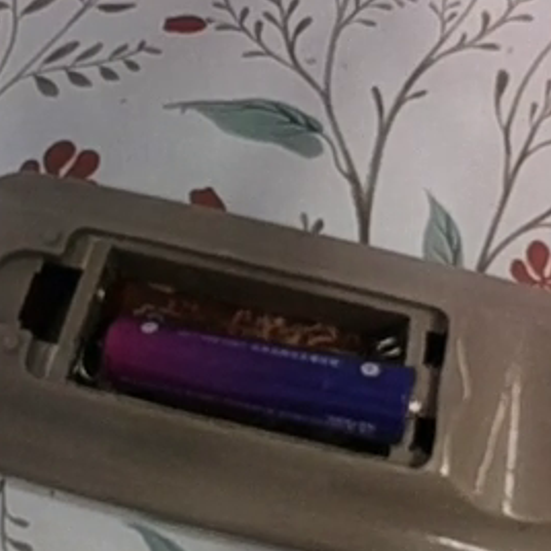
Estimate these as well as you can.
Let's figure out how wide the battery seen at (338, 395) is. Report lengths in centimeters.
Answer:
1.0
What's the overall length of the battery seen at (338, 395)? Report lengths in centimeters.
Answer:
4.2
